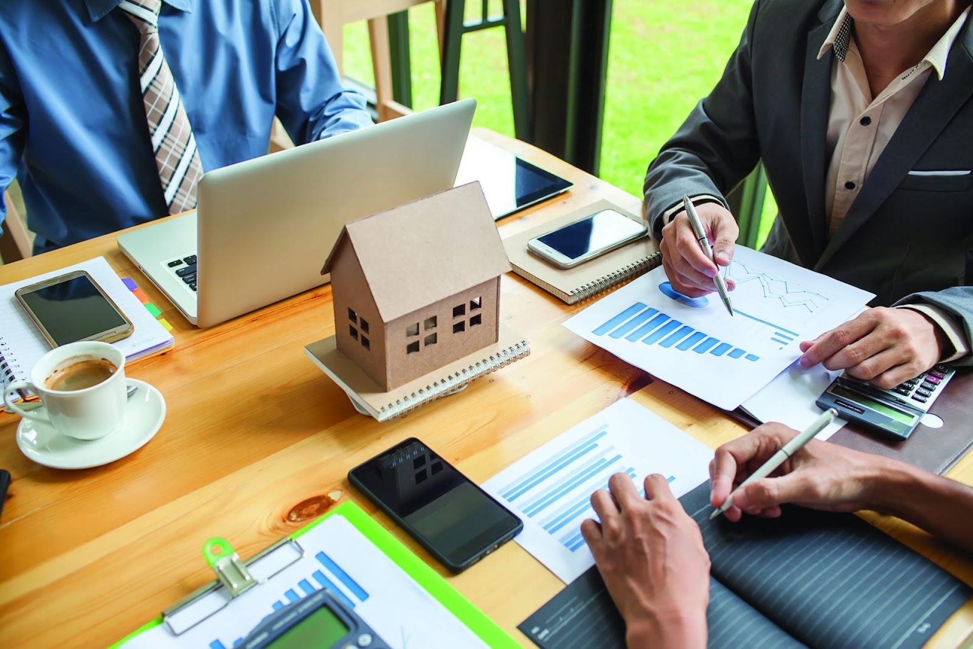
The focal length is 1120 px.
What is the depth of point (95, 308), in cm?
118.5
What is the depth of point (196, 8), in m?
1.50
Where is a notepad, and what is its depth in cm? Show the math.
Location: (587, 270)
Edge pixels: (511, 263), (661, 257)
Size in the image = √((661 − 511)² + (263 − 257)²) = 150 px
True size ≈ 16.9 cm
Depth = focal length × true size ÷ size in the image = 1120 × 16.9 ÷ 150 = 126.2 cm
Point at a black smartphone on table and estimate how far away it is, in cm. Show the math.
Location: (436, 504)
Edge pixels: (368, 461), (500, 545)
Size in the image = √((500 − 368)² + (545 − 461)²) = 156 px
True size ≈ 13.6 cm
Depth = focal length × true size ÷ size in the image = 1120 × 13.6 ÷ 156 = 97.6 cm
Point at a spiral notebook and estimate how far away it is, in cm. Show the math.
Location: (418, 387)
Edge pixels: (332, 379), (528, 352)
Size in the image = √((528 − 332)² + (379 − 352)²) = 198 px
True size ≈ 18.9 cm
Depth = focal length × true size ÷ size in the image = 1120 × 18.9 ÷ 198 = 106.9 cm
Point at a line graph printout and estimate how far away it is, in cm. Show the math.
Location: (719, 334)
Edge pixels: (564, 325), (871, 296)
Size in the image = √((871 − 564)² + (325 − 296)²) = 308 px
True size ≈ 32.2 cm
Depth = focal length × true size ÷ size in the image = 1120 × 32.2 ÷ 308 = 117.1 cm
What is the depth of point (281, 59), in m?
1.61
